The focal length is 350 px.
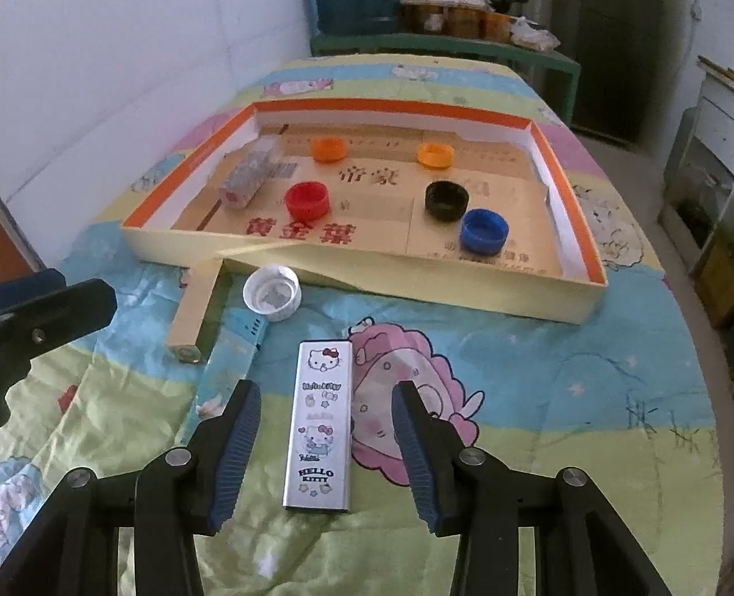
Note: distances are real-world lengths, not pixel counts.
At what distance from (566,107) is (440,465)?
1171 millimetres

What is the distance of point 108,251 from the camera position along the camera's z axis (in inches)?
8.89

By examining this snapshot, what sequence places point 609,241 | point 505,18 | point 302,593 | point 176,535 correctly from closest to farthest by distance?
point 176,535 → point 302,593 → point 609,241 → point 505,18

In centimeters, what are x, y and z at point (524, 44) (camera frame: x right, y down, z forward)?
(49.1, -73.9, 76.8)

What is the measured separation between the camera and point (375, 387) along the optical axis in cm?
15.7

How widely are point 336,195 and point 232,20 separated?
480 millimetres

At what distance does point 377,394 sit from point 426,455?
7.4 cm

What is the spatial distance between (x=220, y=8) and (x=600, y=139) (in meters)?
2.135

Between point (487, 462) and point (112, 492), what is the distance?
0.301ft

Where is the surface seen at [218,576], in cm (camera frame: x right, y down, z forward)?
(-5.5, 11.3, 9.9)

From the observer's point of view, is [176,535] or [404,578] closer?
[176,535]

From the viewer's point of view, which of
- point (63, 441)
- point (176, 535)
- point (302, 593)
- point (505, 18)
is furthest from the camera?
point (505, 18)

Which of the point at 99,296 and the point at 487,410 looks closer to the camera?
the point at 99,296

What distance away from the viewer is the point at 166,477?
63 mm

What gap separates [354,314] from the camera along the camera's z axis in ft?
0.603

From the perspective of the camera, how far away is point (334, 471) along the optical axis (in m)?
0.124

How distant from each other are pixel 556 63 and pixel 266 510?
45.59 inches

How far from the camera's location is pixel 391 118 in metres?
0.326

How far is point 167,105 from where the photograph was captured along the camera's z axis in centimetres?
34.1

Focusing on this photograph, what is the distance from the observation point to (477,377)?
0.159m

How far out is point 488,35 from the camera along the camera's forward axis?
80.0cm

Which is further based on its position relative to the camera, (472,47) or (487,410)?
(472,47)

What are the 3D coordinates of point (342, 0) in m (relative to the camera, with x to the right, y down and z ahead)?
(-0.041, -0.871, 0.758)
